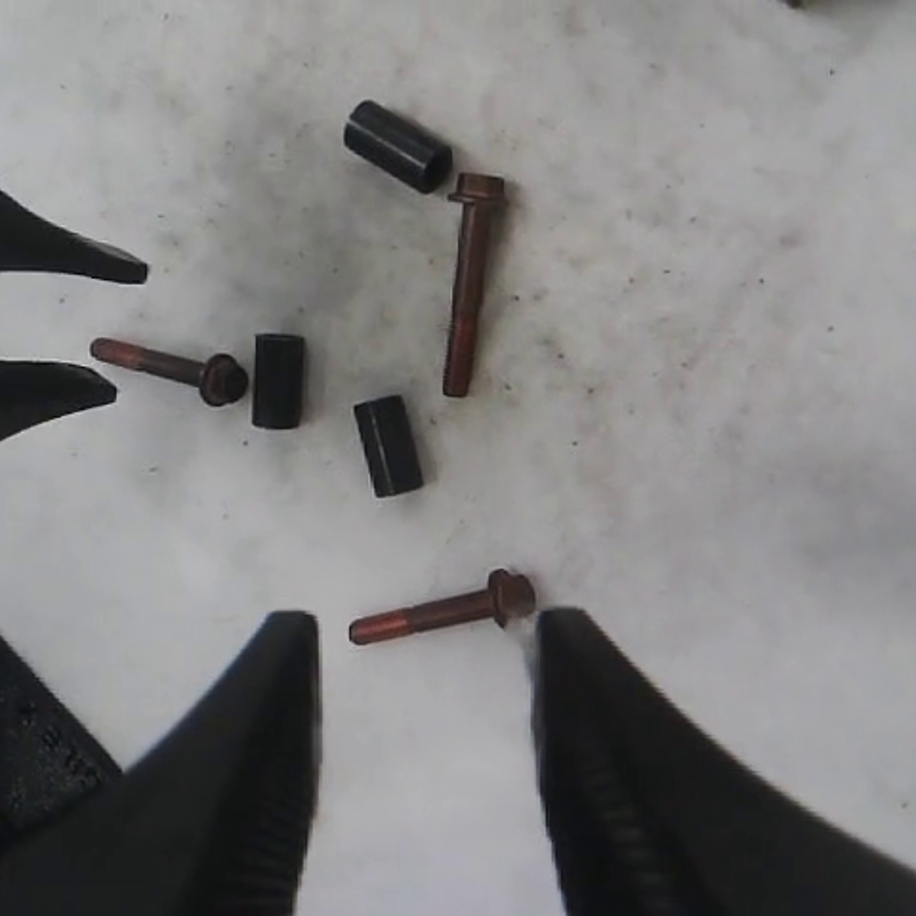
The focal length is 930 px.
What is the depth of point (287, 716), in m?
0.093
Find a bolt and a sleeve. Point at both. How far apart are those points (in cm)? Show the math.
Bolt: pixel (170, 365), depth ≈ 35.8 cm
Sleeve: pixel (279, 378), depth ≈ 33.6 cm
Offset across the image ≈ 4.6 cm
Depth offset = 35.8 − 33.6 = 2.2 cm
Total distance = √(offset across the image² + depth offset²) = √(4.6² + 2.2²) = 5.1 cm
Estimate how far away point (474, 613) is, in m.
0.320
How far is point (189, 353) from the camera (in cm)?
36.8
